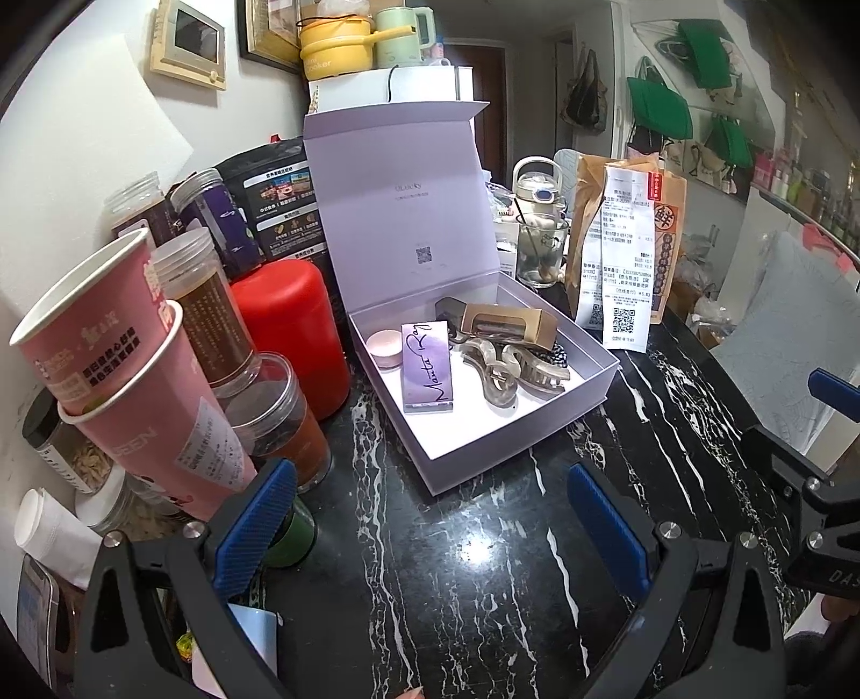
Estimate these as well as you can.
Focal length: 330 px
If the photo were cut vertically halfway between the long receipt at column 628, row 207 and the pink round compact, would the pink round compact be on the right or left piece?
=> Left
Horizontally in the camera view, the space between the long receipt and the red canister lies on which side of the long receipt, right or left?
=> Left
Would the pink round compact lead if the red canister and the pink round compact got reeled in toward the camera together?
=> No
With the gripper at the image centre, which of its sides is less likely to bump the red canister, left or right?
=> Right
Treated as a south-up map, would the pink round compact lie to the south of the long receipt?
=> No
